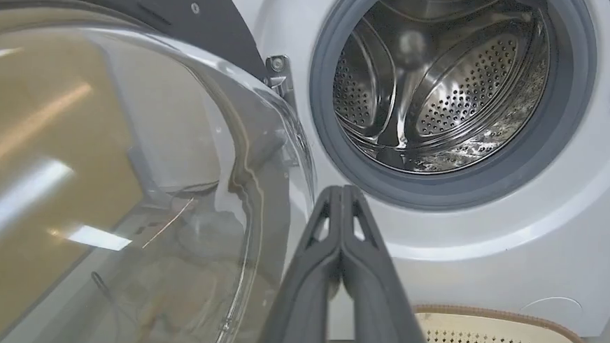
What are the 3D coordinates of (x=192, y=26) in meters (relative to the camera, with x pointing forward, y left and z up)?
(0.273, 0.085, 0.110)

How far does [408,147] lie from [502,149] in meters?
0.38

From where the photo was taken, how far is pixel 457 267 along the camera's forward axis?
507 millimetres

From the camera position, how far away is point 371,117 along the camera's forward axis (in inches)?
32.44

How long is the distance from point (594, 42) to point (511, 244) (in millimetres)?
289

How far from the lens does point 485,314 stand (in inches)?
19.83

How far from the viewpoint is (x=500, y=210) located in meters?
0.47

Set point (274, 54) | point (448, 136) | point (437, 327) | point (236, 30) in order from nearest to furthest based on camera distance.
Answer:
point (236, 30) < point (274, 54) < point (437, 327) < point (448, 136)

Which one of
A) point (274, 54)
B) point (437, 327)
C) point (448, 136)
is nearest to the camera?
point (274, 54)

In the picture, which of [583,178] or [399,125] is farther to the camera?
[399,125]

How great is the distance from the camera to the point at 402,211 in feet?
1.63

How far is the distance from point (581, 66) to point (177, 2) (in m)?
0.42

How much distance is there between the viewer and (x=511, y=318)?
0.49m

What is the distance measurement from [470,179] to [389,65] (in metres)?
0.39

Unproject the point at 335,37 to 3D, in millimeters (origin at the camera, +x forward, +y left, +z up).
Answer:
(392, -35, 153)

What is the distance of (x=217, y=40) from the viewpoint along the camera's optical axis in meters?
0.30

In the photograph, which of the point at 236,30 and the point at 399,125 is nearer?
the point at 236,30

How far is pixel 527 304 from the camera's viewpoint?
20.57 inches

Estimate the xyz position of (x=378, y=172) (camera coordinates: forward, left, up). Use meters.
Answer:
(0.488, -0.105, -0.003)

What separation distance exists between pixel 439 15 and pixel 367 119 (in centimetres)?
27.7

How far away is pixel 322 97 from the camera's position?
0.43m

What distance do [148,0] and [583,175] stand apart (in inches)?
20.67

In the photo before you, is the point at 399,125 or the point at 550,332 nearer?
the point at 550,332
